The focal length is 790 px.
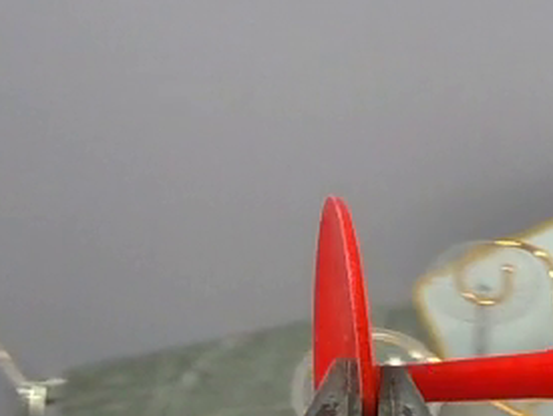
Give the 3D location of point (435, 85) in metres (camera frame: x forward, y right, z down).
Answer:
(0.680, 0.138, -0.105)

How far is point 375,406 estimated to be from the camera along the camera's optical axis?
0.388 ft

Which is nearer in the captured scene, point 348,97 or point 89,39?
point 89,39

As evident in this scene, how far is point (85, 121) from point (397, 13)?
26.3 cm

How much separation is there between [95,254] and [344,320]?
2.089ft

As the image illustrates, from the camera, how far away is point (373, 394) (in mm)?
124

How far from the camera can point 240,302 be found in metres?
0.825

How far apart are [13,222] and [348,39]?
0.330 meters

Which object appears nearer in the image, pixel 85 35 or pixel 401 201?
pixel 85 35

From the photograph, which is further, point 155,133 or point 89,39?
point 155,133

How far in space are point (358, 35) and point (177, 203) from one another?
0.733ft

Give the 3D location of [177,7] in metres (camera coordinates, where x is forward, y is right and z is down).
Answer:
(0.608, -0.070, -0.146)

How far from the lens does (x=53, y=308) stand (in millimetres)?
797

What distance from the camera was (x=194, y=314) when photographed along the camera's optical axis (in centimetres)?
82.8

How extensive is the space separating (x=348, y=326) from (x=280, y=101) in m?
0.541

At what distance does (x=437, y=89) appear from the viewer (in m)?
0.683

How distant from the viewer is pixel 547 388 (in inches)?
6.09

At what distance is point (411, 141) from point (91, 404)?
1.363 feet

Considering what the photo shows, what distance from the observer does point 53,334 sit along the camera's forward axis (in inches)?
32.33

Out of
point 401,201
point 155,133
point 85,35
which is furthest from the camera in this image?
point 401,201

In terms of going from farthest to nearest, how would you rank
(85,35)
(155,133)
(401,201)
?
(401,201), (155,133), (85,35)

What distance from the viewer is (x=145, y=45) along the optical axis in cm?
62.4

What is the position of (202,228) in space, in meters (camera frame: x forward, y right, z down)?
(0.752, -0.067, 0.020)
